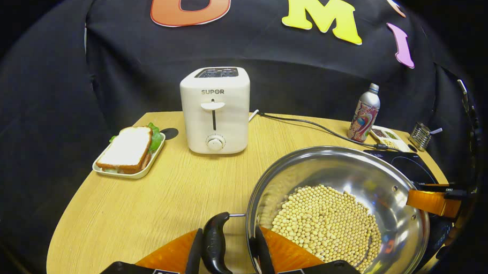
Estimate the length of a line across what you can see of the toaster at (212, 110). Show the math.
Physical size ≈ 10.6 cm
Edges: (182, 110), (248, 110)
Size in the image = 248 - 182 = 66 px
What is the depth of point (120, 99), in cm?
46.1
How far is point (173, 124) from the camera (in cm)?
41.2
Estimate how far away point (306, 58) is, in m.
0.442
